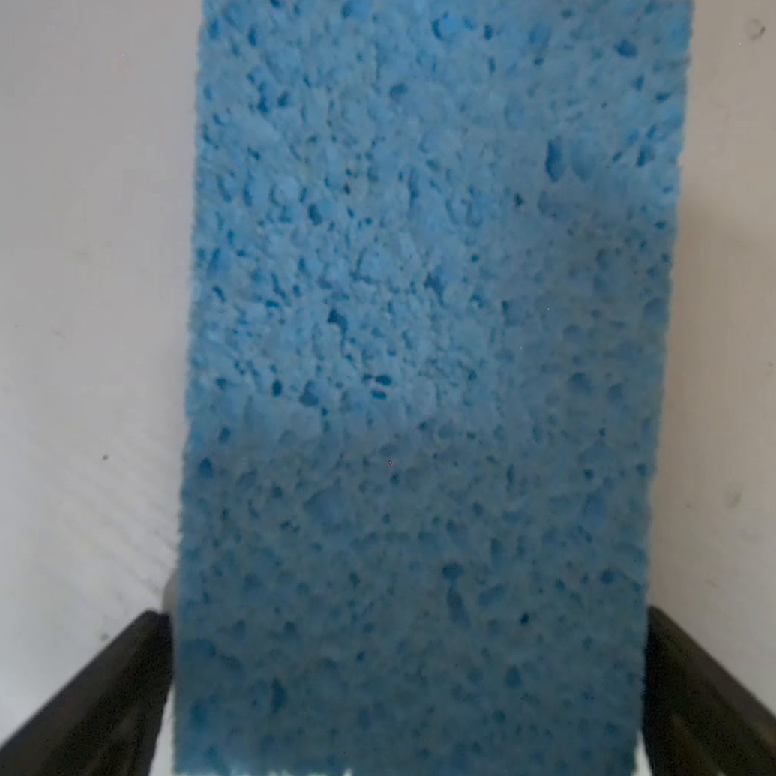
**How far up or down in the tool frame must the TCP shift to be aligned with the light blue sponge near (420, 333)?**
Move the gripper 0.054 m up.

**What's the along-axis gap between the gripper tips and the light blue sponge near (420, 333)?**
Close to 0.008 m.

